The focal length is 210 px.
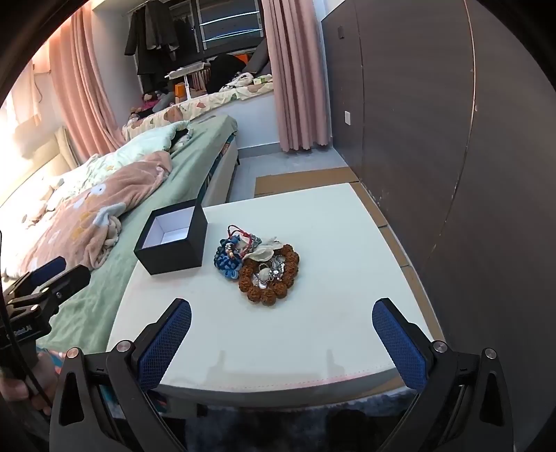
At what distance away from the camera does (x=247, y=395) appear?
0.190 meters

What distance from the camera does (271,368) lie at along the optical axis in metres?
0.196

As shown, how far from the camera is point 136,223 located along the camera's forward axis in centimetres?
45.5

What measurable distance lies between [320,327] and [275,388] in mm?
86

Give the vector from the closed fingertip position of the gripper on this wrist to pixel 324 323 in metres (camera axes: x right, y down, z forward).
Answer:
(0.048, 0.059, 0.098)

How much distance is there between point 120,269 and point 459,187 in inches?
33.48

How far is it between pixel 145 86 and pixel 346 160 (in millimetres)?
2176

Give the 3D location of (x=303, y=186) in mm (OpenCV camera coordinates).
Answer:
(142, -331, 1305)

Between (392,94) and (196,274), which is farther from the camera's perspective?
(392,94)

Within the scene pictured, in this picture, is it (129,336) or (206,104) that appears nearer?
(129,336)

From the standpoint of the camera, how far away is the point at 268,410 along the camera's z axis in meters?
0.469

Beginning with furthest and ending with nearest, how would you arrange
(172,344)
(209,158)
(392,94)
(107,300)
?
(209,158) > (392,94) > (107,300) > (172,344)

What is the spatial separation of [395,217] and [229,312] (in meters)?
0.878

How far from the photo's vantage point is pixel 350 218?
0.347 m

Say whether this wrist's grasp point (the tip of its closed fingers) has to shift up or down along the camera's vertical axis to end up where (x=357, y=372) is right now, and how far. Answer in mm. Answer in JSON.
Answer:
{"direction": "down", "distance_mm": 98}

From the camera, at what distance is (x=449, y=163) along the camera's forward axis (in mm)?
449

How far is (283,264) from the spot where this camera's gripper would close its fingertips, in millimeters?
154

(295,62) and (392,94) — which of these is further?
(295,62)

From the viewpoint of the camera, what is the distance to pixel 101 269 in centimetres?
34.7

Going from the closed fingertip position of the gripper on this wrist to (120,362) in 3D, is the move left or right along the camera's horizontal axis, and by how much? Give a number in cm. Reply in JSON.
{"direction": "left", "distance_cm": 5.8}

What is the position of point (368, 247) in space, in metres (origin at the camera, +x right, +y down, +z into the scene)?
(0.128, 0.011, 0.295)

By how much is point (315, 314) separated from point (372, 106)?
3.410ft

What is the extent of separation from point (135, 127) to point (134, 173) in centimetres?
149.8

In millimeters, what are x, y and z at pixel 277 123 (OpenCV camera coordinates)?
(-23, -910, 1508)

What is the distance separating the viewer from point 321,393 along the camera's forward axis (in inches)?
7.71

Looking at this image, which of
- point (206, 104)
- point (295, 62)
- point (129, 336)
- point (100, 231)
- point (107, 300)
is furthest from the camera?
point (206, 104)

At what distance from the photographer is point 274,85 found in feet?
4.258
